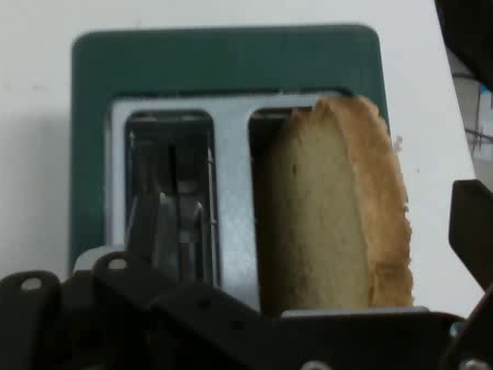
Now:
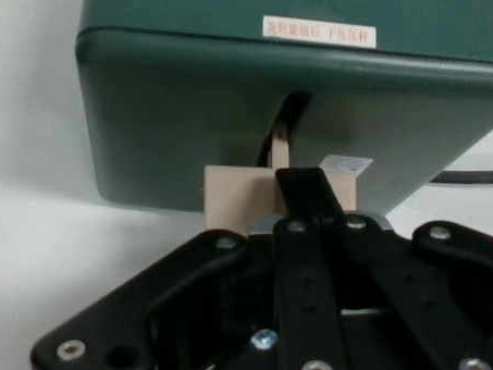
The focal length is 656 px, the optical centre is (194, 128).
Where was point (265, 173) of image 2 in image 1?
out of view
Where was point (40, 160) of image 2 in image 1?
out of view
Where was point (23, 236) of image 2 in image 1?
out of view
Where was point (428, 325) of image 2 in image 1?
on the gripper
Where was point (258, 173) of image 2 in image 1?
out of view
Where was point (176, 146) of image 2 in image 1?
out of view
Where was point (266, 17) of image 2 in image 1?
out of view
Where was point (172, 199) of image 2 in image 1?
out of view
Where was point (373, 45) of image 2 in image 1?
out of view
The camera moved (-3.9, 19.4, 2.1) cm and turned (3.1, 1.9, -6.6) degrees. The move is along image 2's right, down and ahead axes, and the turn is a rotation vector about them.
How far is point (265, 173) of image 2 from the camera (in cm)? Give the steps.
Match in image 1: out of view, so can't triangulate
Estimated depth: about 21.1 cm
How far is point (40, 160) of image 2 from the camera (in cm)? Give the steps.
Match in image 1: out of view, so can't triangulate
Estimated depth: about 34.1 cm
